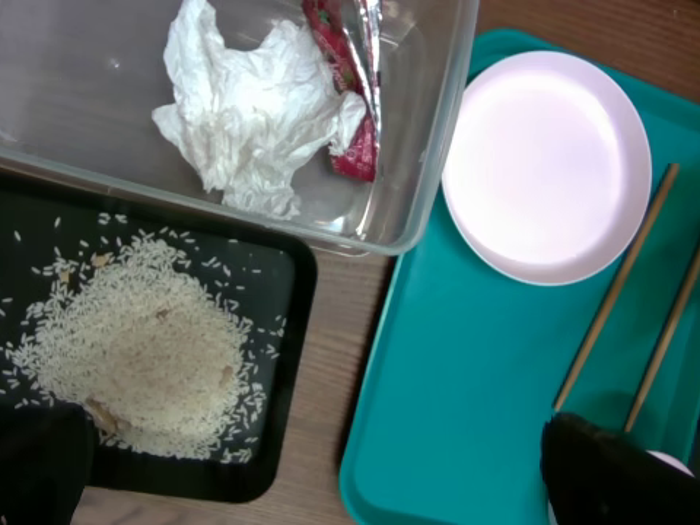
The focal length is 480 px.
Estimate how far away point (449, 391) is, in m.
0.386
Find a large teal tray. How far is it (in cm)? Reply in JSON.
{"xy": [481, 333], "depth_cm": 39.1}
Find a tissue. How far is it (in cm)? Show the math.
Pixel: (257, 114)
Opposite edges: (173, 93), (352, 136)
Span in pixels = sqrt((352 - 173)^2 + (136 - 93)^2) = 184 px
Actual span ≈ 12.5 cm
Depth = focal length * actual span / span in pixels = 480 * 12.5 / 184 = 32.6 cm
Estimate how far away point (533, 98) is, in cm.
39.2
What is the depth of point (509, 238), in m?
0.390
